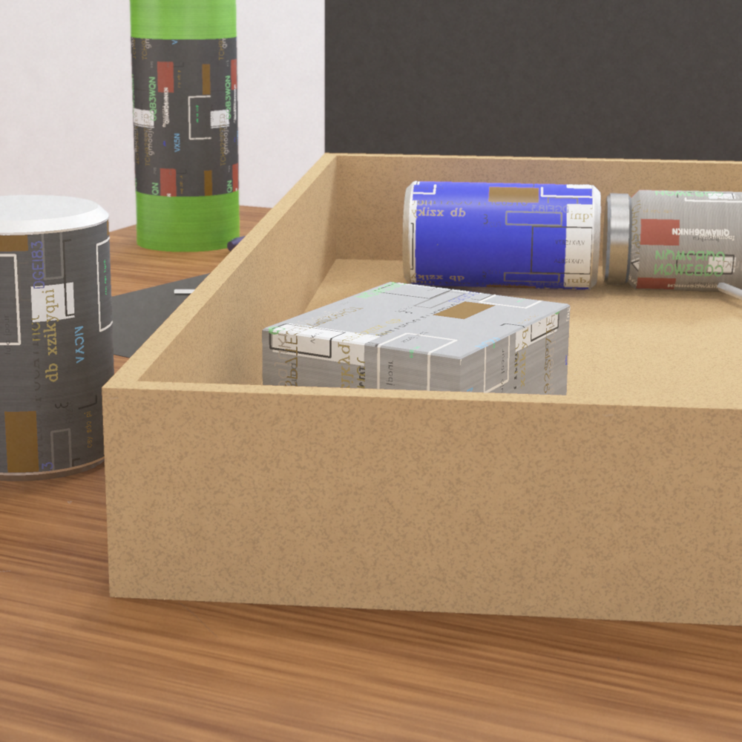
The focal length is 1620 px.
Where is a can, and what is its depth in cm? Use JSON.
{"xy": [501, 235], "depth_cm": 99.9}
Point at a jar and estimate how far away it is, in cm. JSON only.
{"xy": [673, 240], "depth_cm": 99.7}
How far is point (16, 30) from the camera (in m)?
3.96
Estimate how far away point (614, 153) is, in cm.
147.0
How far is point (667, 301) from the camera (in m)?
1.00
